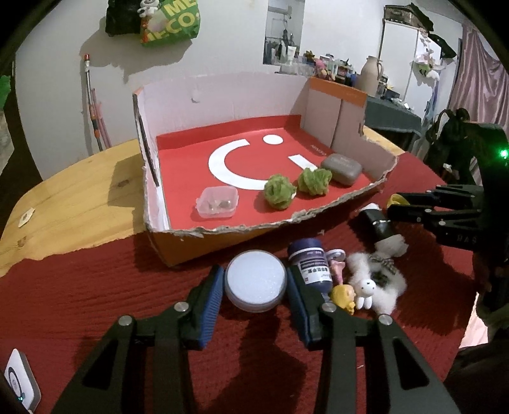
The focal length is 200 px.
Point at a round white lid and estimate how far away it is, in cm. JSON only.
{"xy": [255, 285], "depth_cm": 11.5}
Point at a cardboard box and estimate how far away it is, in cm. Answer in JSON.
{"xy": [177, 248], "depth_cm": 12.6}
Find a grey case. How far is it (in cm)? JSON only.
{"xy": [342, 168], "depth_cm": 21.4}
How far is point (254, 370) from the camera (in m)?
0.100
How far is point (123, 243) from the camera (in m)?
0.159
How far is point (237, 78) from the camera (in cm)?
24.8
